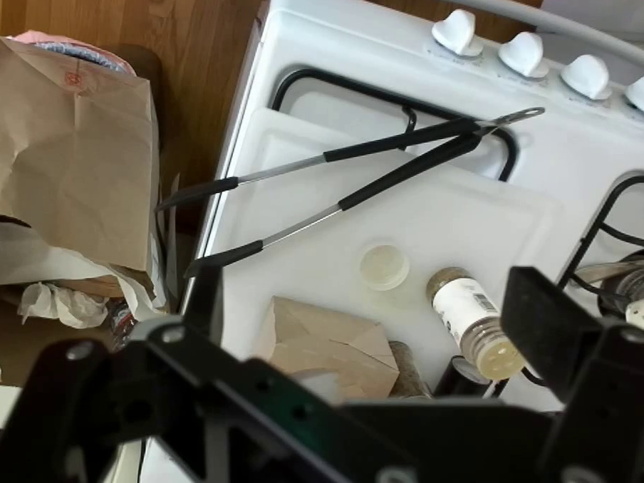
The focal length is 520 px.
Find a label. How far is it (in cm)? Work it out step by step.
Pixel: (463, 305)
Edges: (443, 322), (485, 291)
Size in the image = sqrt((485 - 443)^2 + (322 - 291)^2) = 52 px
Physical size ≈ 4.2 cm
Depth = focal length * physical size / size in the image = 520 * 4.2 / 52 = 42.0 cm
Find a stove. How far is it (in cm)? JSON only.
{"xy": [349, 68], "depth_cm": 43.4}
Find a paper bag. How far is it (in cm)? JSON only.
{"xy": [314, 339], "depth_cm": 44.7}
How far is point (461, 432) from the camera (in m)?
0.088
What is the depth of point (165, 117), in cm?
132.6
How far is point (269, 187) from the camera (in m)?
0.442
